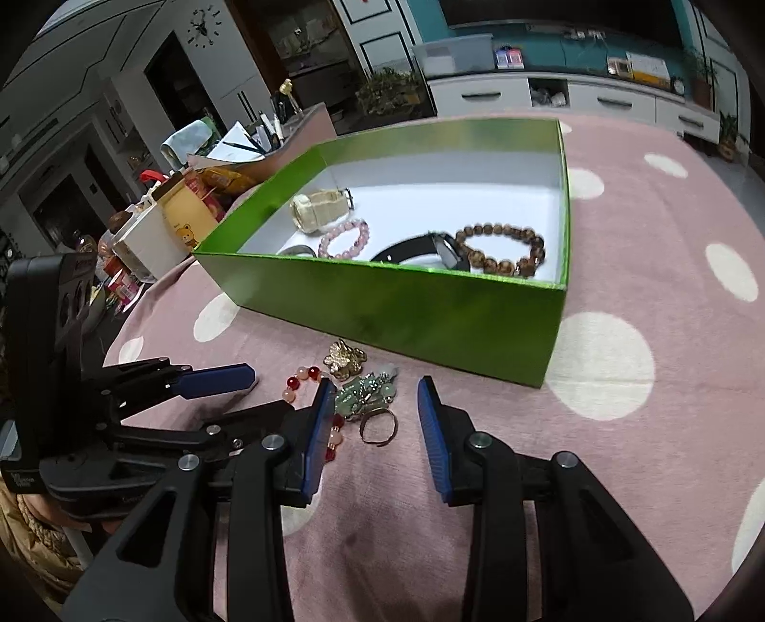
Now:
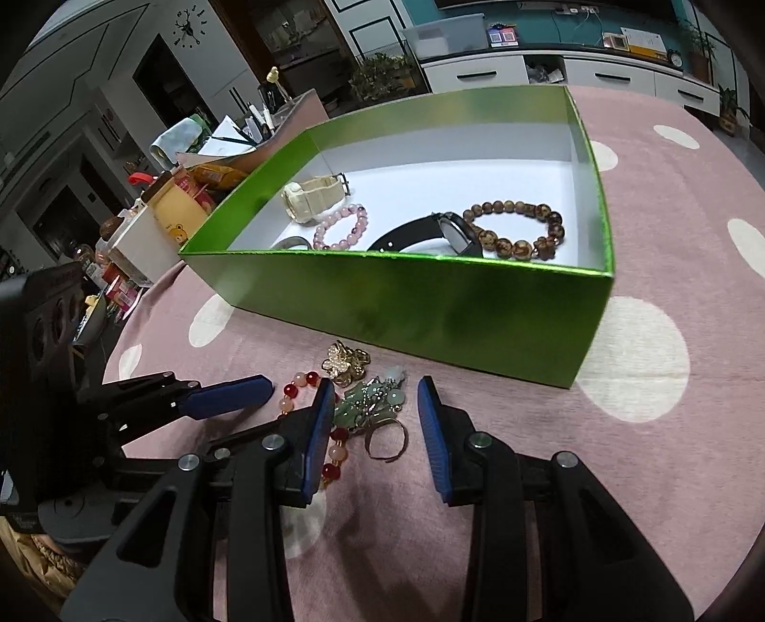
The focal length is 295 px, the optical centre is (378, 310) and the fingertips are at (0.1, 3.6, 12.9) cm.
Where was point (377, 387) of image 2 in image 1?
[372, 380]
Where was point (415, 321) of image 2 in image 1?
[409, 326]
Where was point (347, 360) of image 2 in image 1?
[347, 356]
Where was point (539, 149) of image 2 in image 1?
[530, 176]
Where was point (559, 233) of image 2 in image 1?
[540, 254]
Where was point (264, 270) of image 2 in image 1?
[272, 273]
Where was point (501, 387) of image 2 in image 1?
[480, 385]
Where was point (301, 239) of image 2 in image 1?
[307, 248]
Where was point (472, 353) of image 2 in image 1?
[457, 355]
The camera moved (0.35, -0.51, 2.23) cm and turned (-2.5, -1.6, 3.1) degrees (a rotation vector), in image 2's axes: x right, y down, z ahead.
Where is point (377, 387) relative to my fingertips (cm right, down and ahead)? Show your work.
Same point in image 1: (372, 380)
Lens distortion: small
With the camera's turn undone = (372, 380) rotated by (2.5, 1.6, -3.1) degrees = (384, 367)
Parallax in y = 367 - 387 = -20 px
Pixels from centre = 367 - 310 = 57 px
Depth = (focal length × move down - pixels from centre × move ahead) / parallax = (295 × (-0.51) - 57 × 2.23) / (-20) = (-150.45 - 127.11) / (-20) = -277.56 / (-20) = 13.9 cm
Right of the camera = (x - centre x) × depth / focal length = (377 - 378) × 13.9 / 295 = 0.0 cm
Down from the camera = (y - centre y) × depth / focal length = (387 - 310) × 13.9 / 295 = 3.6 cm
From the fingertips = (right, down, depth) - fingertips = (0.0, 3.6, 13.9) - (0.1, 3.6, 12.9) = (-0.1, 0.0, 1.0) cm
Is that point where the fingertips would close? maybe
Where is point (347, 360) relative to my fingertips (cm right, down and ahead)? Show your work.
Same point in image 1: (347, 356)
Lens distortion: small
With the camera's turn undone = (347, 356) rotated by (2.5, 1.6, -3.1) degrees = (358, 344)
Parallax in y = 344 - 360 = -16 px
Pixels from centre = 344 - 310 = 34 px
Depth = (focal length × move down - pixels from centre × move ahead) / parallax = (295 × (-0.51) - 34 × 2.23) / (-16) = (-150.45 - 75.82) / (-16) = -226.27 / (-16) = 14.1 cm
Right of the camera = (x - centre x) × depth / focal length = (347 - 378) × 14.1 / 295 = -1.5 cm
Down from the camera = (y - centre y) × depth / focal length = (360 - 310) × 14.1 / 295 = 2.4 cm
From the fingertips = (right, down, depth) - fingertips = (-1.5, 2.4, 14.1) - (0.1, 3.6, 12.9) = (-1.6, -1.2, 1.2) cm
Is that point where the fingertips would close? maybe
